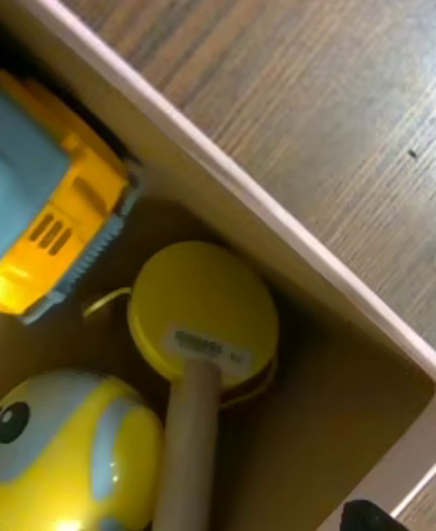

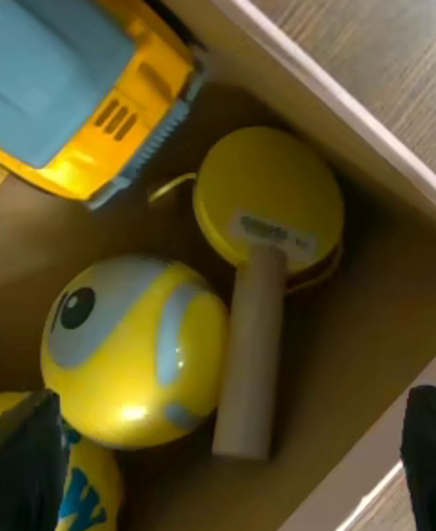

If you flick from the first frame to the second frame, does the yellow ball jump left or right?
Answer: Right.
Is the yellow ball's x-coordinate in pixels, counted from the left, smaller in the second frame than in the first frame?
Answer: No.
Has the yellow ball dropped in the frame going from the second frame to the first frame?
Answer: Yes.
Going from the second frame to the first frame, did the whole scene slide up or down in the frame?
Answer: Down.
